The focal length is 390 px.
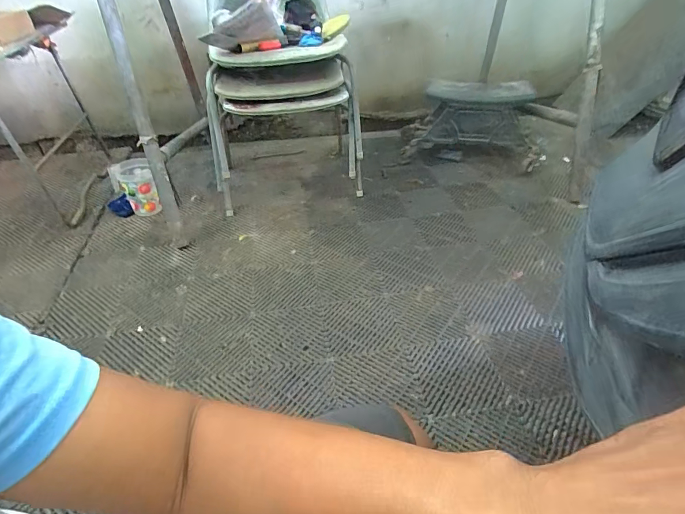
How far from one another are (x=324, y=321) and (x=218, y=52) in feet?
2.992

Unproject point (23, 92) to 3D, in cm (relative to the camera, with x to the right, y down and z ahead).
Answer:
(-161.4, -83.2, 198.0)

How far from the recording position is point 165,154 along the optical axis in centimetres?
135.7

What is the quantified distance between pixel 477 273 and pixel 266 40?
1010mm

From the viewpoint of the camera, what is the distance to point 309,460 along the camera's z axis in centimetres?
24.5

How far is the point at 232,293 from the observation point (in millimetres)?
1226

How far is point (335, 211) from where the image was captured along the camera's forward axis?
157.7 cm

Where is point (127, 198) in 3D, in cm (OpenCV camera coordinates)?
(-84.1, -22.8, 152.9)

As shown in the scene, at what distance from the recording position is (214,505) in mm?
251

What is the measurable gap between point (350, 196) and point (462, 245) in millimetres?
538

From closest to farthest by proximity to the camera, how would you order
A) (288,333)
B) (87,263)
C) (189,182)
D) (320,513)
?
(320,513) < (288,333) < (87,263) < (189,182)

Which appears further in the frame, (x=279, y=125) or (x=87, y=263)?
(x=279, y=125)

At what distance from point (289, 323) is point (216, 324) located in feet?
0.689

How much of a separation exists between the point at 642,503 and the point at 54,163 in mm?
2579

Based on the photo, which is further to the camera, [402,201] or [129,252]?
[402,201]

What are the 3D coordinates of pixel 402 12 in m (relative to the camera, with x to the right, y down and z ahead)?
(0.339, -1.377, 2.203)

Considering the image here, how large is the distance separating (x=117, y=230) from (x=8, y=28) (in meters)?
0.694

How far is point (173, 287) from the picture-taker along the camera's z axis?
1239mm

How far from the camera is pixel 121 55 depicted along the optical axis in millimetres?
1211

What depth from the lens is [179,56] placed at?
1.963 metres

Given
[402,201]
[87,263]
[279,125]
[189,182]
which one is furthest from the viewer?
[279,125]

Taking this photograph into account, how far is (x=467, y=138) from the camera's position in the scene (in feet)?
5.791

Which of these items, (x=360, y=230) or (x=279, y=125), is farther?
(x=279, y=125)
